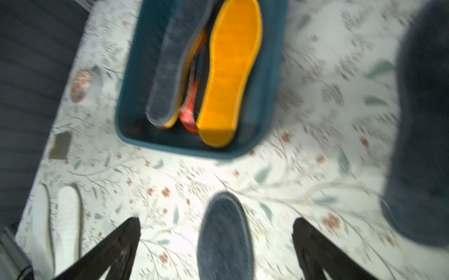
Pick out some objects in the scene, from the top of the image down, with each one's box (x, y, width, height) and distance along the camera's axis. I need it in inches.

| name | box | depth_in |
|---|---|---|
| orange insole | [197, 0, 65, 148] | 9.4 |
| dark gray insole | [146, 0, 67, 126] | 10.6 |
| dark gray insole | [194, 0, 31, 122] | 9.9 |
| orange insole | [158, 30, 47, 100] | 10.3 |
| small round container | [70, 69, 32, 38] | 16.3 |
| white insole | [31, 184, 23, 96] | 14.4 |
| white insole | [54, 186, 27, 90] | 13.8 |
| dark gray insole | [197, 192, 57, 88] | 8.5 |

